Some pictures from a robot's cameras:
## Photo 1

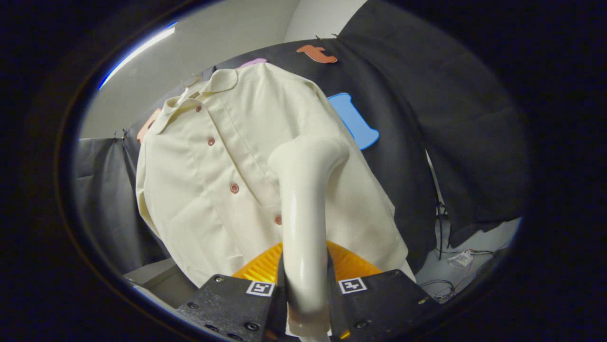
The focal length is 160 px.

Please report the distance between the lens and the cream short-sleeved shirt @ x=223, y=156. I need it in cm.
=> About 21.0 cm
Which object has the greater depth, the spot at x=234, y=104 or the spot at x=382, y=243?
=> The spot at x=234, y=104
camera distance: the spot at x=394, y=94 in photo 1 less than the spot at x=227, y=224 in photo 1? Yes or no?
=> No
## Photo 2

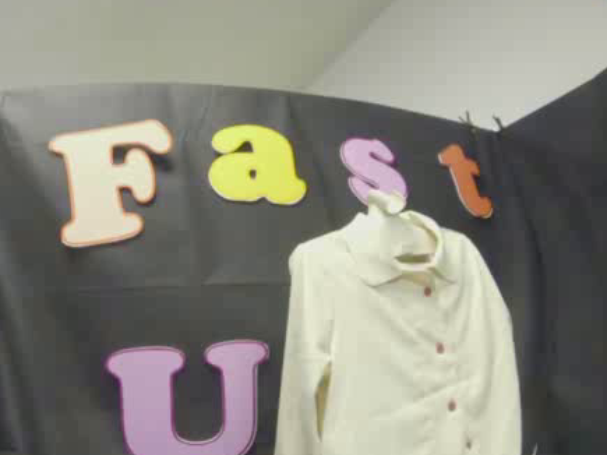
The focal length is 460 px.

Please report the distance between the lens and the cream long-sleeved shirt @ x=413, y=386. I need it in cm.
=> About 61.3 cm
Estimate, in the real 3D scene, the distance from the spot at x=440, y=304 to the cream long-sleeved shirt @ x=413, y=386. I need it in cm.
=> About 15.7 cm
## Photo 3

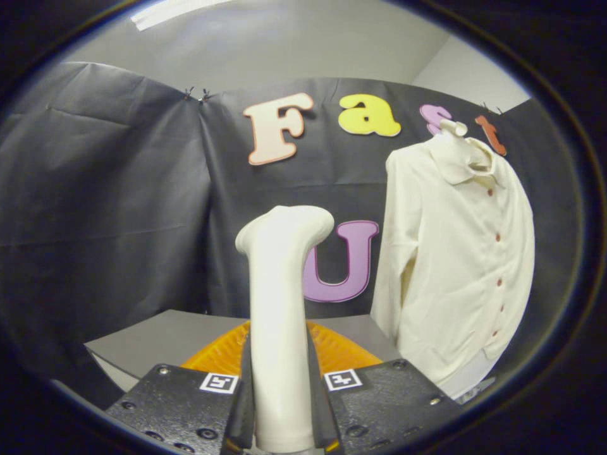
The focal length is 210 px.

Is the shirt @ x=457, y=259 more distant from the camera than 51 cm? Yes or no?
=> No
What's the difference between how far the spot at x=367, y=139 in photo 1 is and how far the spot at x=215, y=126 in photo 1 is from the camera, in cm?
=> About 38.0 cm
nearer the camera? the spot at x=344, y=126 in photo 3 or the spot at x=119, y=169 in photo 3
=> The spot at x=119, y=169 in photo 3
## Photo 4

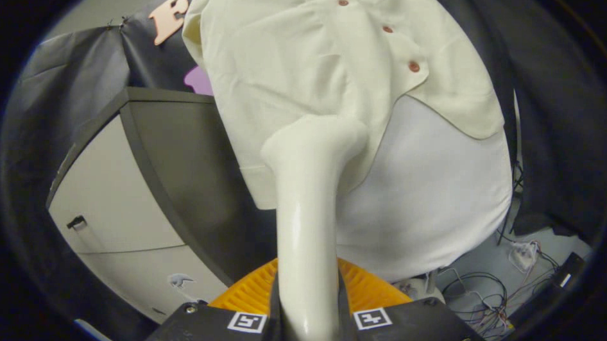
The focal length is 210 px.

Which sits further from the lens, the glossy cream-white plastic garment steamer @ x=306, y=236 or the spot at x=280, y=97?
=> The spot at x=280, y=97
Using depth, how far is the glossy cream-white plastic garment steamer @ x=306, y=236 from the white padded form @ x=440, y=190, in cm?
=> About 21.3 cm
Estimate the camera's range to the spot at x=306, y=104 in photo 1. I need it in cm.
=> About 23.2 cm
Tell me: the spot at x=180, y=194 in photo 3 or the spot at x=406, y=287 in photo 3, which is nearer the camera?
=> The spot at x=406, y=287 in photo 3
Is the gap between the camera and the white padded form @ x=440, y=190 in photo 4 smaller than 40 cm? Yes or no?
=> Yes
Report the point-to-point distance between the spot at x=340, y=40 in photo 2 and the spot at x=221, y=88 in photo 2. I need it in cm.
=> About 174.3 cm
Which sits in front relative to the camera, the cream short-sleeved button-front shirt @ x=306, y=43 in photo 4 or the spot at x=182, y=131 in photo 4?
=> The spot at x=182, y=131 in photo 4
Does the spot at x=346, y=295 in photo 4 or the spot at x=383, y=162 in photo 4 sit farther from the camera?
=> The spot at x=383, y=162 in photo 4
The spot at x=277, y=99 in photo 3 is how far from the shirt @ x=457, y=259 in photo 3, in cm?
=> About 80.6 cm
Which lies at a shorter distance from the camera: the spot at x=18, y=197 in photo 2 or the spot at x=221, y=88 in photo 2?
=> The spot at x=18, y=197 in photo 2
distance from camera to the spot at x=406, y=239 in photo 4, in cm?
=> About 25.1 cm
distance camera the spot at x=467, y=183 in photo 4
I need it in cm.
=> About 21.9 cm
